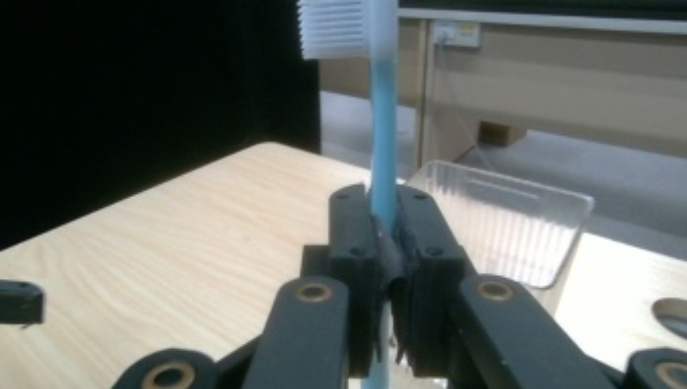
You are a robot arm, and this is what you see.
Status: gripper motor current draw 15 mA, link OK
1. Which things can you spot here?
I can see a toothbrush, a black gripper, a clear plastic container, a wooden table and a wall socket with a cable.
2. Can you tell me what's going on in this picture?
A black gripper is holding a blue and white toothbrush upright over a light wooden table with a clear plastic container on it.
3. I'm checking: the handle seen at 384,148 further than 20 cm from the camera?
no
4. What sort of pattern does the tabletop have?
It has a pale wood grain pattern with fine streaks.
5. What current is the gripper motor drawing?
The gripper motor is drawing 15 mA.
